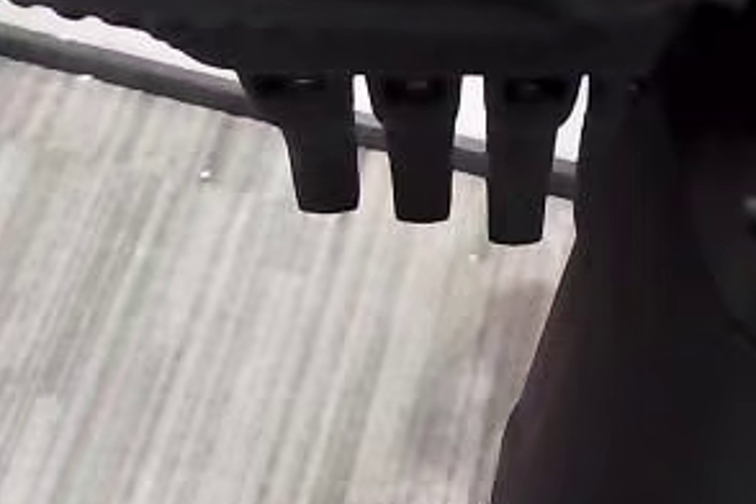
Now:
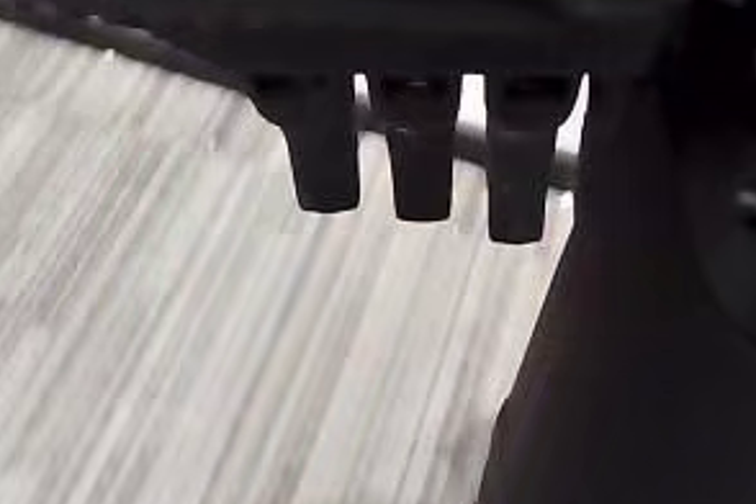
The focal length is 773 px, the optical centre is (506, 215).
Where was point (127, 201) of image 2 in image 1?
moved
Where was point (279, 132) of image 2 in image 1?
moved
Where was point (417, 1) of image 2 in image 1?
on the gripper
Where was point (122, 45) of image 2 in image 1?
moved
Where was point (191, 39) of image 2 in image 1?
on the gripper
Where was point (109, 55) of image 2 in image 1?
moved
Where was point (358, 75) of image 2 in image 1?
on the gripper
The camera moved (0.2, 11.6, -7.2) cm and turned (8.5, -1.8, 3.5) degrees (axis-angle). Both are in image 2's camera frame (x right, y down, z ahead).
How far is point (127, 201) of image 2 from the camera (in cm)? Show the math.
In image 1: it moved, so can't triangulate
Estimated depth ≈ 5.7 cm
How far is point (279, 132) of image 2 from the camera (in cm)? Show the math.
In image 1: it moved, so can't triangulate
Estimated depth ≈ 6.0 cm
